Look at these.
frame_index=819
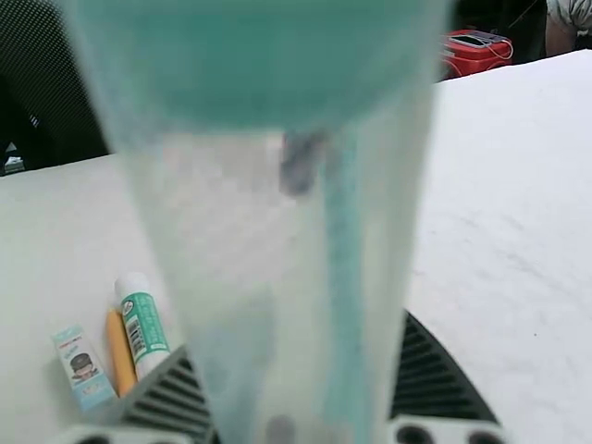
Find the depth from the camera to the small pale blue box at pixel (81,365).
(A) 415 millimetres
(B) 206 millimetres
(B)
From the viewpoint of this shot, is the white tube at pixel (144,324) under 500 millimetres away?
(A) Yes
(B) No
(A)
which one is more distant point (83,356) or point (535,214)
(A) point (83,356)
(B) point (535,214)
(B)
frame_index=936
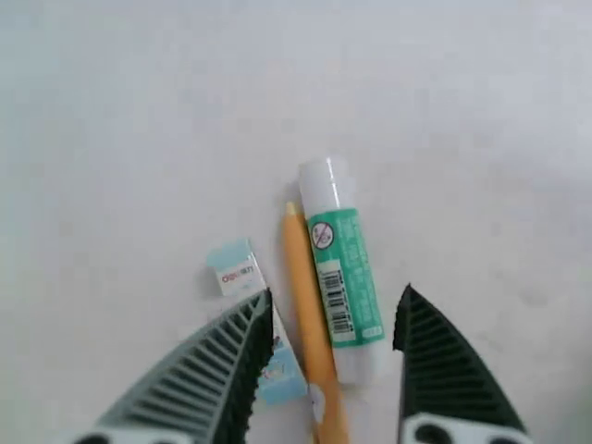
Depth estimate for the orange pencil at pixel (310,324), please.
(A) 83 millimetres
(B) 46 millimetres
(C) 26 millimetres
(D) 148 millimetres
(D)
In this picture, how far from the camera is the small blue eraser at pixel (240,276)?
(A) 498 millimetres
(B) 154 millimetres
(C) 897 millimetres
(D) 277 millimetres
(B)
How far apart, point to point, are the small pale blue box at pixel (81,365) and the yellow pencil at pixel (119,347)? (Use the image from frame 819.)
18 millimetres
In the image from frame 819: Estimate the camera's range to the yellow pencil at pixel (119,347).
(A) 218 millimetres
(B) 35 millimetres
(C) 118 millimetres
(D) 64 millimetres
(A)
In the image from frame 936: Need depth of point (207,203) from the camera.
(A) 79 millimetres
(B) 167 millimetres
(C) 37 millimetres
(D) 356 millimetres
(B)
